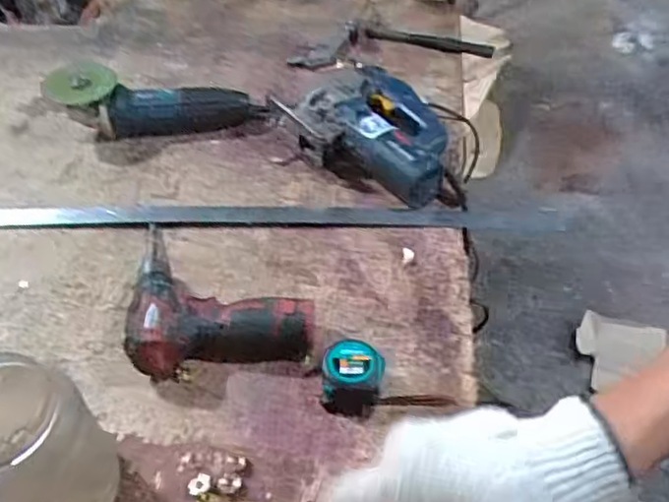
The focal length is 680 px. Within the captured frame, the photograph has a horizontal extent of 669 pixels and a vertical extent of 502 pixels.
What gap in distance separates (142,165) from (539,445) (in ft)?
2.428

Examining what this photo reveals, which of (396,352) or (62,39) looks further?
(62,39)

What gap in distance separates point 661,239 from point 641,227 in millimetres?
57

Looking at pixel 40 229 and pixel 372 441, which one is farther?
pixel 40 229

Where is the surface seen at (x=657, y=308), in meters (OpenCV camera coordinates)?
(0.742, 0.132, 1.572)

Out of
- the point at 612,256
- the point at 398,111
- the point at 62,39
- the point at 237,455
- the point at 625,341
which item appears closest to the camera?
the point at 237,455

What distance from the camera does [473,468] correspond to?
32.0 centimetres

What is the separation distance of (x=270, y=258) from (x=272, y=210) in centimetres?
7.7

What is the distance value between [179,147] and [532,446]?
2.441 ft

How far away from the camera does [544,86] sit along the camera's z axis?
2106mm

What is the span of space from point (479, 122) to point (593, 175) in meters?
0.357

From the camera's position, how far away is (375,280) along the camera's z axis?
0.783 metres

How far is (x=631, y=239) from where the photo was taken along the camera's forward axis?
1.729m

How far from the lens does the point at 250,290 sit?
781 mm

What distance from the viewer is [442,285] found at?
2.539 ft

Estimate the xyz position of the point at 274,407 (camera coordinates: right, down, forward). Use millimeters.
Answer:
(-60, 156, 685)

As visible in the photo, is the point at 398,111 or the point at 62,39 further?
the point at 62,39

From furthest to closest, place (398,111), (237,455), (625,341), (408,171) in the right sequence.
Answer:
1. (625,341)
2. (398,111)
3. (408,171)
4. (237,455)

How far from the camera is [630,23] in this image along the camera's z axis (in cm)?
225.2

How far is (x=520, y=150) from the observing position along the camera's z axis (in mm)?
1965

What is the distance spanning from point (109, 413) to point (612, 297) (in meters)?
1.276

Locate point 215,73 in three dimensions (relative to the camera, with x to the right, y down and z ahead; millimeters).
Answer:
(-188, -281, 1084)

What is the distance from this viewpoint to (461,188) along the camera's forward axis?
882 mm
